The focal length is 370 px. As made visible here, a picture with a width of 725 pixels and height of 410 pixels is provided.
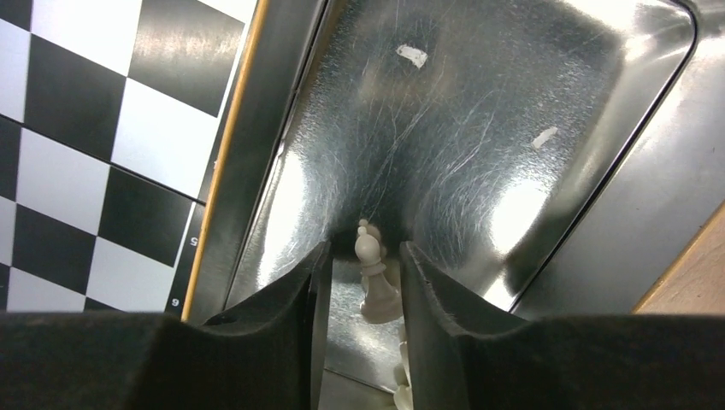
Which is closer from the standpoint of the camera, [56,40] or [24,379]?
[24,379]

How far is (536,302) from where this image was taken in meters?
0.154

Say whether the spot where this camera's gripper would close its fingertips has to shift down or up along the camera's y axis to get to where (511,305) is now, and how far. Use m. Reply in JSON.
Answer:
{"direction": "down", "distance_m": 0.025}

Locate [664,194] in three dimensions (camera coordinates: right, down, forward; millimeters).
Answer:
(110, -6, 137)

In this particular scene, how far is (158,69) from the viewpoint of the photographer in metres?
0.119

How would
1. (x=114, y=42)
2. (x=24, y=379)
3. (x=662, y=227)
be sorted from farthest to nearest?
(x=662, y=227)
(x=114, y=42)
(x=24, y=379)

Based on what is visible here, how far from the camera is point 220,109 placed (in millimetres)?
122

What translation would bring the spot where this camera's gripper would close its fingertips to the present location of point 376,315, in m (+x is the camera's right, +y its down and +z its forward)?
(0.005, 0.027, 0.002)

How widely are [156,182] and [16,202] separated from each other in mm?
58

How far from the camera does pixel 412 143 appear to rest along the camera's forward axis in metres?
0.135

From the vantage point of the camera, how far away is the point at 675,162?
0.430 feet

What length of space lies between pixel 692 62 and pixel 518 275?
91 millimetres

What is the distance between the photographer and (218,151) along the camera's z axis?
0.417ft

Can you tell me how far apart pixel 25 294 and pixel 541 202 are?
216mm

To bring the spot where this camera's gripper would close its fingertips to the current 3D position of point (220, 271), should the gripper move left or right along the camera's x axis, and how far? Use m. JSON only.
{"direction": "left", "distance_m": 0.060}

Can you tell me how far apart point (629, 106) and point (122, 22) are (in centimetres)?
16.7

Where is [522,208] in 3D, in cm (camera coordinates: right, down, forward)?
(5.8, -0.1, 14.1)

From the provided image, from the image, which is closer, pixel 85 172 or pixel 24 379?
pixel 24 379

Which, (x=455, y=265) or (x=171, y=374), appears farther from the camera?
(x=455, y=265)

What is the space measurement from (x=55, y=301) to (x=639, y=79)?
0.790 ft

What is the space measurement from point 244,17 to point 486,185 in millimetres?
99

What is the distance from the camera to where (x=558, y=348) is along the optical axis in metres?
0.032

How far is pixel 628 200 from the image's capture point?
137 mm

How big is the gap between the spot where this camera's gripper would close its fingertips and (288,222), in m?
0.033

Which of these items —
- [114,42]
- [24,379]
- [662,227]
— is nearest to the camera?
[24,379]

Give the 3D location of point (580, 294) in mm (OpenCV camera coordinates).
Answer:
(86, 34, 151)

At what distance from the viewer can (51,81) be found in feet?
0.401
